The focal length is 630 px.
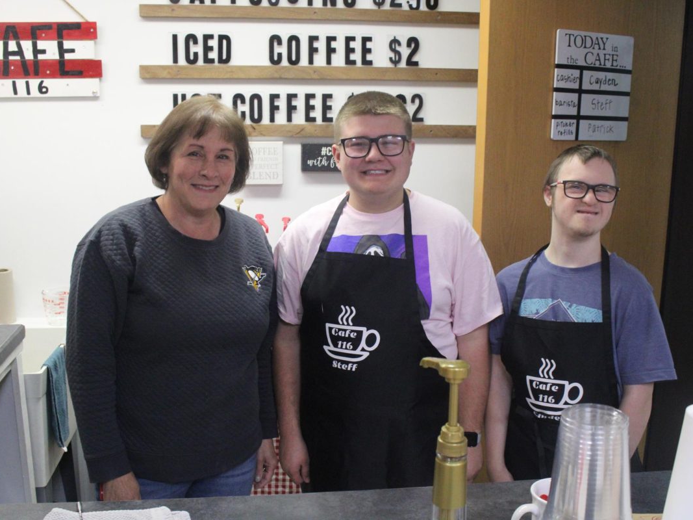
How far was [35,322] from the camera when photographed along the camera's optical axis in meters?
2.78

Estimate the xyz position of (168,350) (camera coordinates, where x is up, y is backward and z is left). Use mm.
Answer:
(-185, -1301, 367)

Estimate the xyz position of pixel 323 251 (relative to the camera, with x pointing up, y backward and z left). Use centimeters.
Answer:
(2, -153, 6)

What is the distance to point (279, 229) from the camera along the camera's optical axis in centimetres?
288

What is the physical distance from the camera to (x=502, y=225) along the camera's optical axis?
6.61 ft

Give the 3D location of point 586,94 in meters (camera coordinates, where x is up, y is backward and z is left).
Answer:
(0.52, -1.99, -0.75)

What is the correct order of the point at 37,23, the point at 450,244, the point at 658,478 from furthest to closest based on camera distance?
the point at 37,23 → the point at 450,244 → the point at 658,478

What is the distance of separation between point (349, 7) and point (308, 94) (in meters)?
0.41

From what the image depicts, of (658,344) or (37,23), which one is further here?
(37,23)

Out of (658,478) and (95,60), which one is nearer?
(658,478)

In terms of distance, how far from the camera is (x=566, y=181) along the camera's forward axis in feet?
4.85

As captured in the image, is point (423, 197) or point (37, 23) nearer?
point (423, 197)

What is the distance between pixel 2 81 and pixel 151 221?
1790mm

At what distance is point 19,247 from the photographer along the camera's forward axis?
2.77m

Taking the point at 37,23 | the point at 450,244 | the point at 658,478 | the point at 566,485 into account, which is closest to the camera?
the point at 566,485

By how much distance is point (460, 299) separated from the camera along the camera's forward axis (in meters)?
1.52

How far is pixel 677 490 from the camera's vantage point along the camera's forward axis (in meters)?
0.66

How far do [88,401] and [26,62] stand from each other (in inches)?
76.2

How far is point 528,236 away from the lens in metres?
2.04

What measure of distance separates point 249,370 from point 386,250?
0.43 m

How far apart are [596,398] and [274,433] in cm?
76

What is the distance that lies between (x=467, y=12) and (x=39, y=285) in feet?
7.39

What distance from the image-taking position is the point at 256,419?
1.46 m
